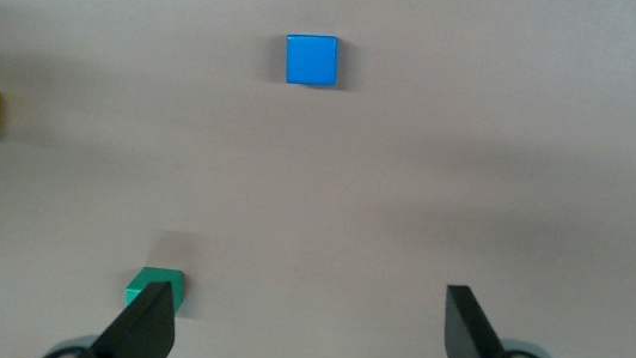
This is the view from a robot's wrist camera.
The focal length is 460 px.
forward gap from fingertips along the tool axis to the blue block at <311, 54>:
316mm
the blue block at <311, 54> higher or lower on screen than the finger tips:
higher
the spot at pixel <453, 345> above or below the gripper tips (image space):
below
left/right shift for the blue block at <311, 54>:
20mm to the left
